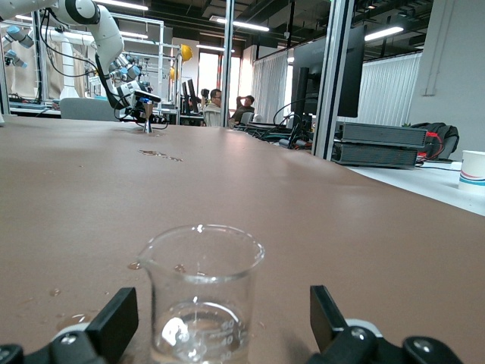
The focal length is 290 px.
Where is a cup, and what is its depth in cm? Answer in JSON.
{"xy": [201, 267], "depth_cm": 22.4}
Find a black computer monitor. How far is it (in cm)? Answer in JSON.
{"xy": [308, 54], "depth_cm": 133.7}
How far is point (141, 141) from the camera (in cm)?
89.8
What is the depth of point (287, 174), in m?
0.59
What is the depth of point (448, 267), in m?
0.26
